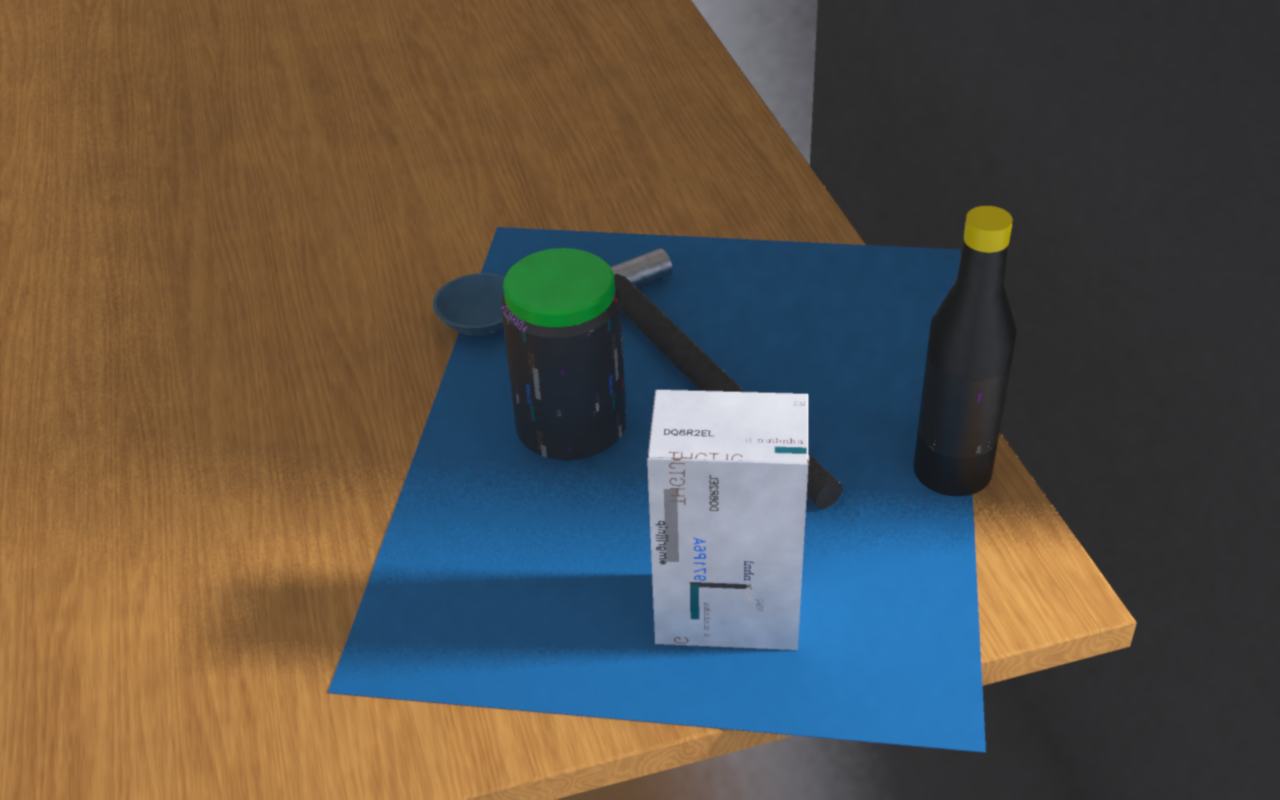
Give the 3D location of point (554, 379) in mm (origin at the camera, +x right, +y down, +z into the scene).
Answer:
(-63, -15, 1087)

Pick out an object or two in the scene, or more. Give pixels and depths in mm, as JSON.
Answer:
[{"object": "jar", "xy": [565, 353], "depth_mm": 1071}, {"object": "bottle", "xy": [968, 364], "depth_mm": 1021}]

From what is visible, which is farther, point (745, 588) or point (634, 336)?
point (634, 336)

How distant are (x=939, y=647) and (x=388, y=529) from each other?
0.41 metres

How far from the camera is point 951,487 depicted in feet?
3.61

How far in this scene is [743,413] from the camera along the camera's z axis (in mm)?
919

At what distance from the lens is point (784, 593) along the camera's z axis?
0.96m

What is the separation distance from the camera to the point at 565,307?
1055 mm

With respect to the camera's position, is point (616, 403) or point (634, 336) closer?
point (616, 403)

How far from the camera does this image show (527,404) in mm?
1117

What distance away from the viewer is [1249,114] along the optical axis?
1.25m

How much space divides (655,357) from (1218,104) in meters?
0.54

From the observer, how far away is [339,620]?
1.03 m

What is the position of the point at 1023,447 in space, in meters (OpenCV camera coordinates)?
(0.473, 0.059, 1.808)

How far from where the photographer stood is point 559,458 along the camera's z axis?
1.14 meters

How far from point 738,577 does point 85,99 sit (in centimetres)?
104.4

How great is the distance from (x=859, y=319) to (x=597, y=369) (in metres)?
0.29

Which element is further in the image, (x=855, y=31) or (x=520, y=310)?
(x=855, y=31)
